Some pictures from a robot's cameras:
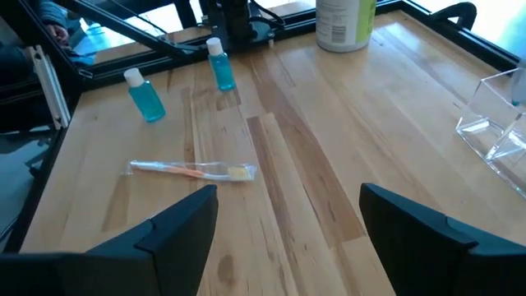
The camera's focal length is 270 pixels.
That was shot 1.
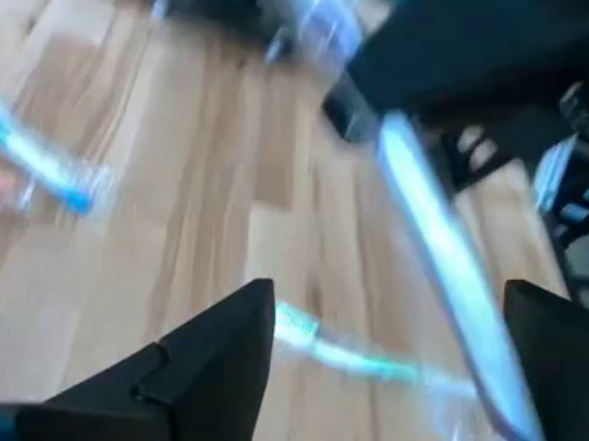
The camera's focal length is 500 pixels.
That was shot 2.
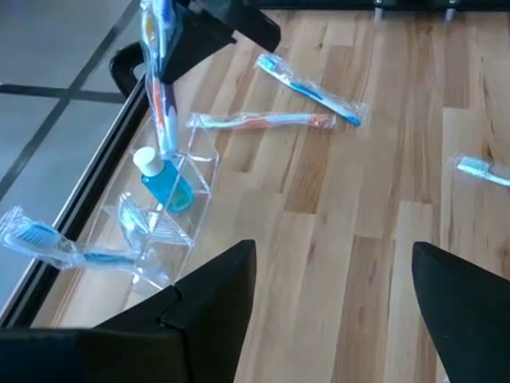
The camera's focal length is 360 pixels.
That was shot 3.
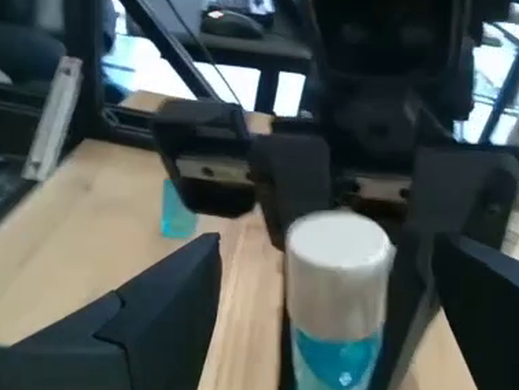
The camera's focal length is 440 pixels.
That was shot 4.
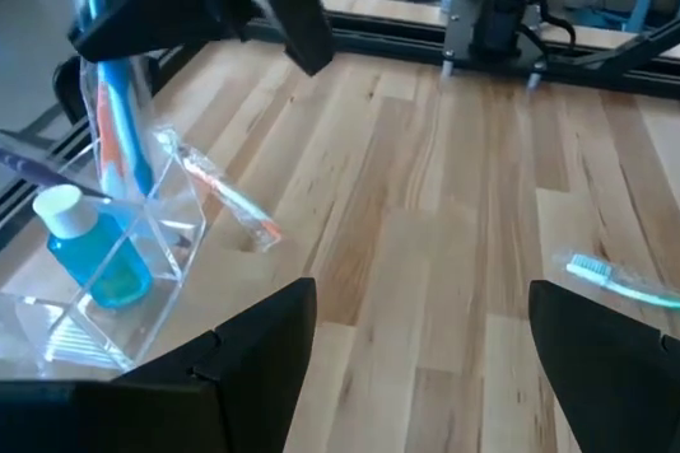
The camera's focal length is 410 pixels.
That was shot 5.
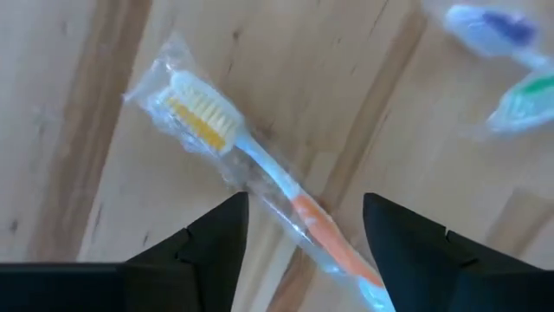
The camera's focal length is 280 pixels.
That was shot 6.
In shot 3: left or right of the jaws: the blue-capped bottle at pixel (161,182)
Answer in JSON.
{"answer": "left"}
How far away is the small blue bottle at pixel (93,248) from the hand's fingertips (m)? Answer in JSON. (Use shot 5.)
{"answer_m": 0.218}
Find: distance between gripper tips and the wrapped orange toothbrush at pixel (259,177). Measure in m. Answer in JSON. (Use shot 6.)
{"answer_m": 0.022}
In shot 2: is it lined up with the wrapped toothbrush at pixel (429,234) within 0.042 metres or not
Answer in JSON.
{"answer": true}
